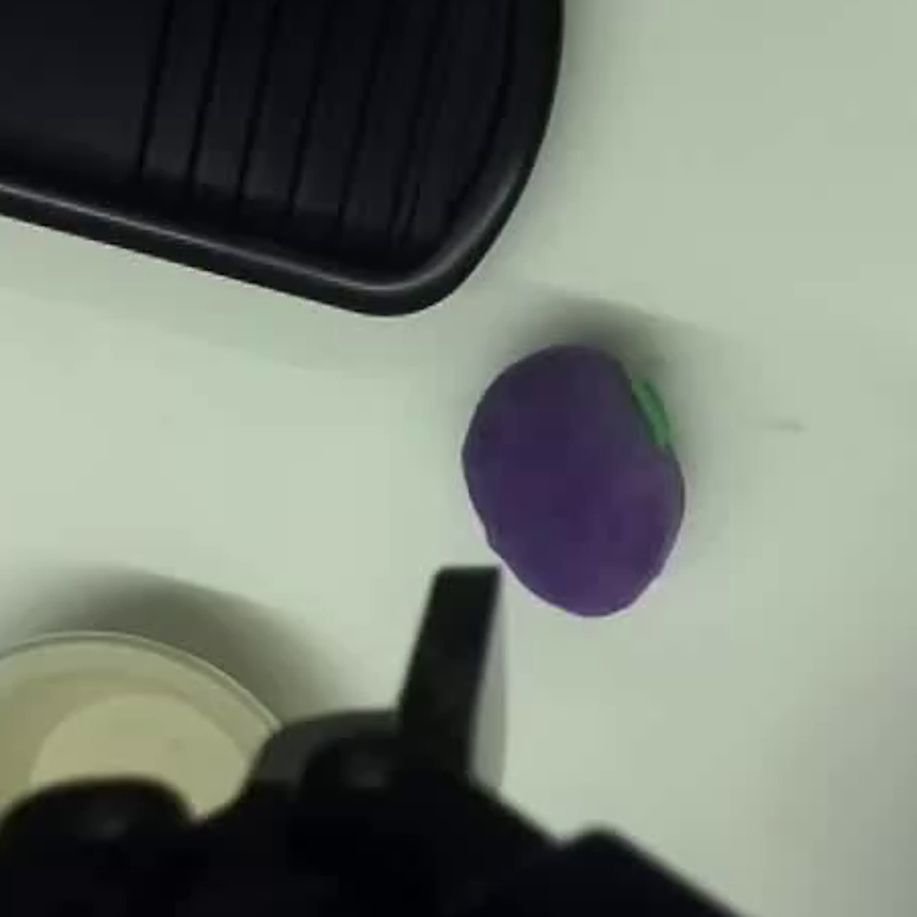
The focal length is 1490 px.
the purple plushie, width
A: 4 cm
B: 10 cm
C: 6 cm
C
